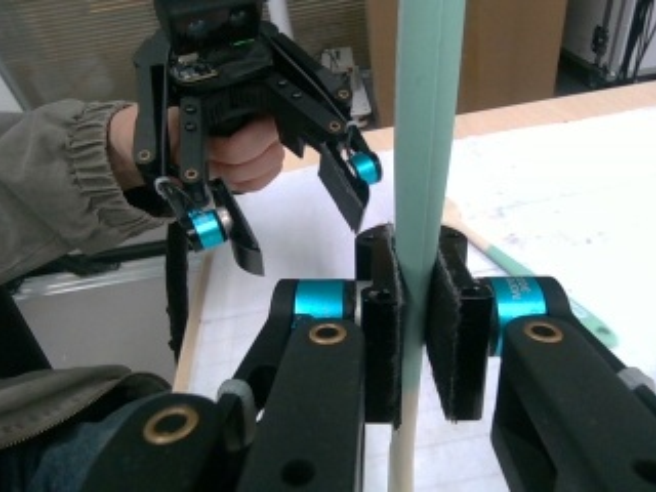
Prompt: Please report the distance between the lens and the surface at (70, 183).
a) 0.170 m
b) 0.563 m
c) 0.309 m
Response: c

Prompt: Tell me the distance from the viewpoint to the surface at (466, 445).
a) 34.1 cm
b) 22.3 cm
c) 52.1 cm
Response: b

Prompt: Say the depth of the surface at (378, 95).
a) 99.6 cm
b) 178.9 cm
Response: b

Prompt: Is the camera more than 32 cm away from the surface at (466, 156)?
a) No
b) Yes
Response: b

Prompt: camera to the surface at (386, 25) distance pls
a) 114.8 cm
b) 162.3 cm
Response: b

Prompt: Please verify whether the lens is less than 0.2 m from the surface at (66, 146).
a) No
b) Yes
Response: a

